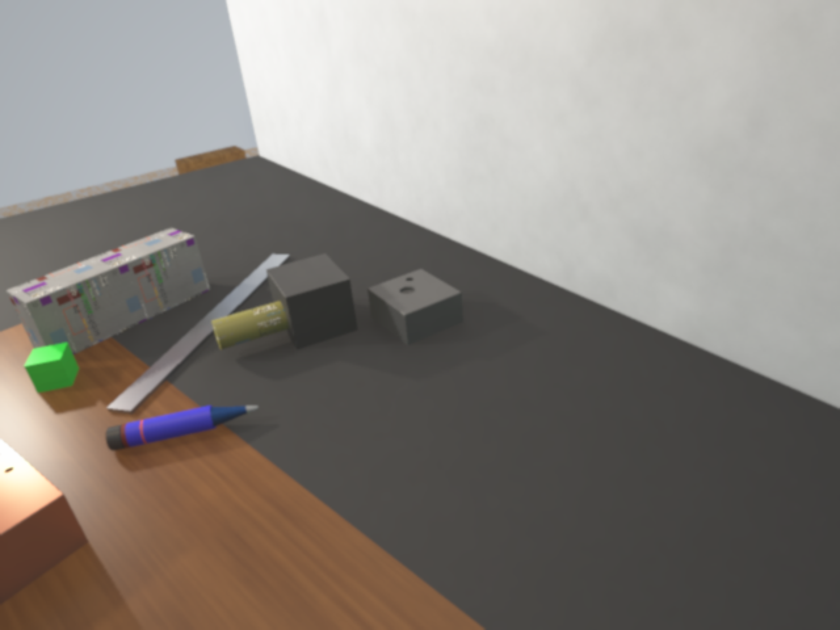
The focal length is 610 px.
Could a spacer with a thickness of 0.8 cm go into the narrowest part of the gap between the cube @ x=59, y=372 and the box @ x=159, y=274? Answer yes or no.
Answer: yes
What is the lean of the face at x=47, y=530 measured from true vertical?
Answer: 0°
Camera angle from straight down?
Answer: 60°
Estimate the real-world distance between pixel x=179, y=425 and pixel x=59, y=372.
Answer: 14.5 cm
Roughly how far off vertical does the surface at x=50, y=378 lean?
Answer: 0°
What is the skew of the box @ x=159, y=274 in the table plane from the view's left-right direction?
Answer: 50°
